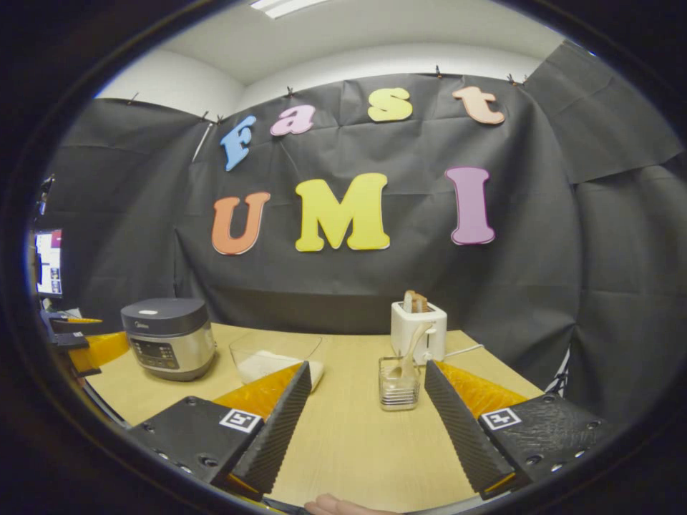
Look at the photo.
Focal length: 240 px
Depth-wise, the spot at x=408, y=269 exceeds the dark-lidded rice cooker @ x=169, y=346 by 387 millimeters.
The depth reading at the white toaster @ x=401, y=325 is 562 millimeters.
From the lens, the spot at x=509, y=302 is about 662 millimeters away.
